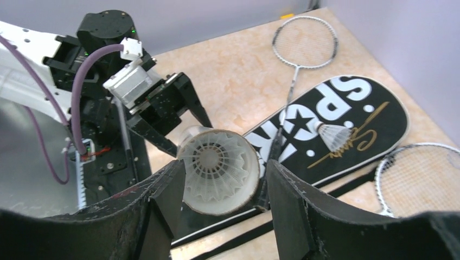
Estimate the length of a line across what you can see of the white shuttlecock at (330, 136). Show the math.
Physical size ≈ 5.5 cm
Endpoints: (328, 149), (333, 125)
Apparent size = √((333 - 328)² + (149 - 125)²) = 25 px
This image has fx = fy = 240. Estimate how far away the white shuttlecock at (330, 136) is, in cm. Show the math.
Depth = focal length · physical size / apparent size = 240 · 5.5 / 25 = 52.8 cm
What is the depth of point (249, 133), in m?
0.581
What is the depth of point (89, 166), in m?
0.555
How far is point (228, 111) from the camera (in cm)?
62.5
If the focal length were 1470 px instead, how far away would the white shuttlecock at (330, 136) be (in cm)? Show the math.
Depth = focal length · physical size / apparent size = 1470 · 5.5 / 25 = 323.4 cm
